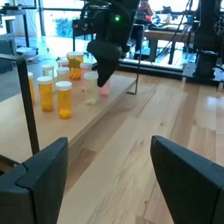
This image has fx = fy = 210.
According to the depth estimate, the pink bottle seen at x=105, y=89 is 47.7 centimetres from the camera.
